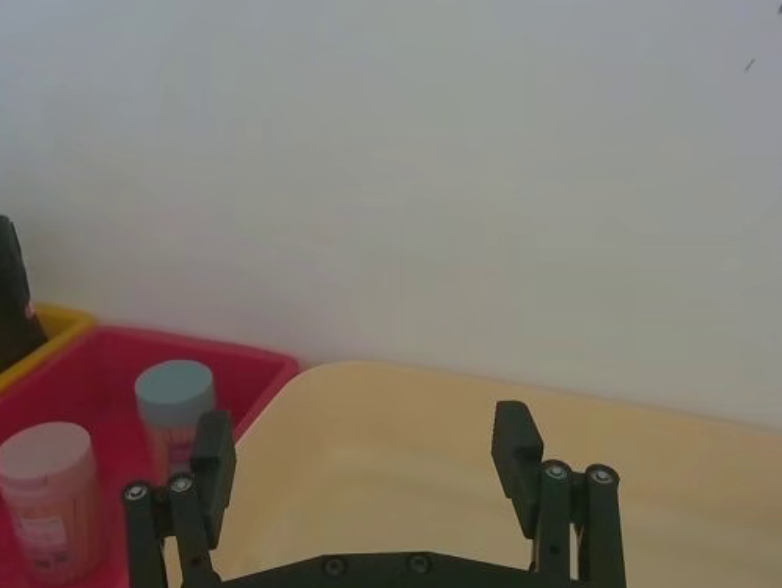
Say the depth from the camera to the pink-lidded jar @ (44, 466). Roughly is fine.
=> The pink-lidded jar @ (44, 466) is at a depth of 32 centimeters.
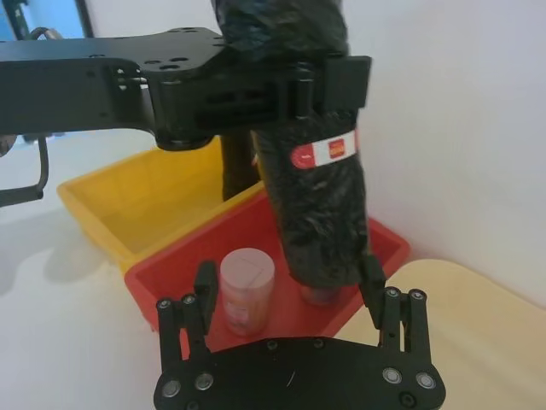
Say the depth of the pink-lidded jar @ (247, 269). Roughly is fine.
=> The pink-lidded jar @ (247, 269) is at a depth of 30 centimeters.
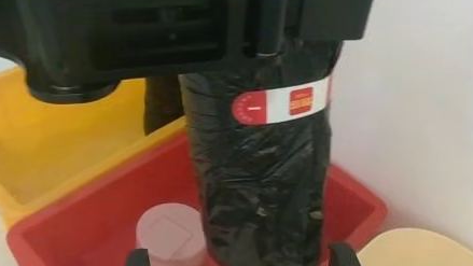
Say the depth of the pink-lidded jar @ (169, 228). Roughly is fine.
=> The pink-lidded jar @ (169, 228) is at a depth of 29 centimeters.
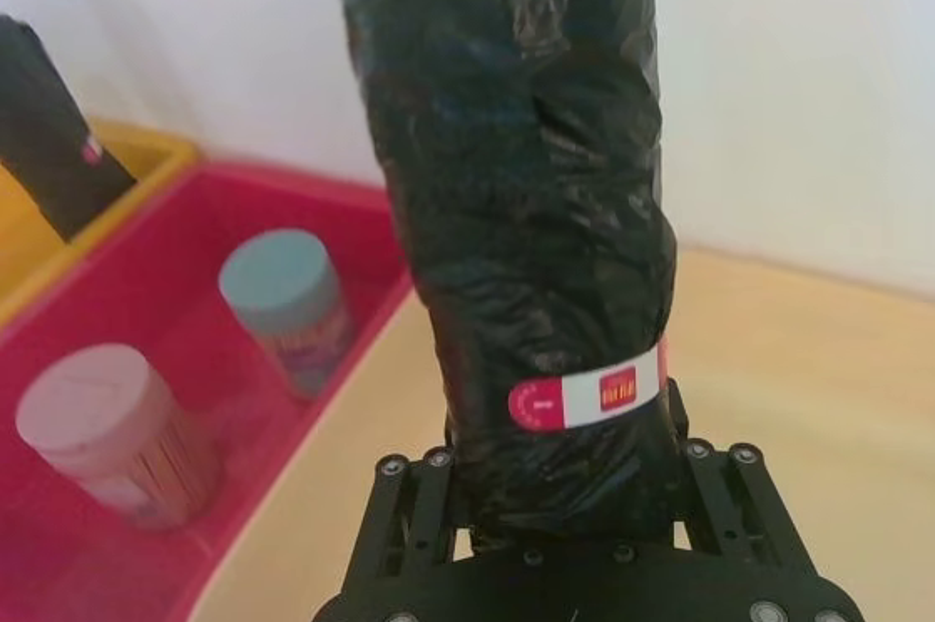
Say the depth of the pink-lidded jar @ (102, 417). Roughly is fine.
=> The pink-lidded jar @ (102, 417) is at a depth of 25 centimeters.
